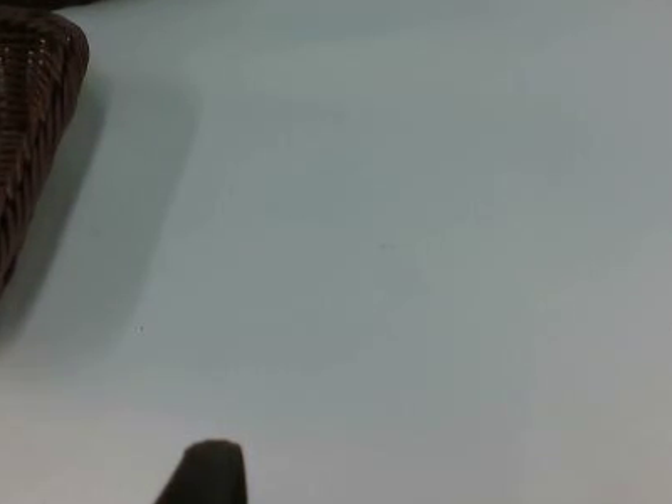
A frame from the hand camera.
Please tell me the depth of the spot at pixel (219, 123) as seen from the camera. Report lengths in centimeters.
55.1 centimeters.

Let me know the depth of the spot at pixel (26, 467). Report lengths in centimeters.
42.3 centimeters.

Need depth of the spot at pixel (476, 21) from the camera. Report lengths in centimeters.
60.3 centimeters.

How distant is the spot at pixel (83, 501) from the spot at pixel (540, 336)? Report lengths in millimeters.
210 millimeters.

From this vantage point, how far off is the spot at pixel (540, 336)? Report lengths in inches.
18.3 inches.

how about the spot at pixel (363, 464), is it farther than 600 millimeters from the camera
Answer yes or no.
No.

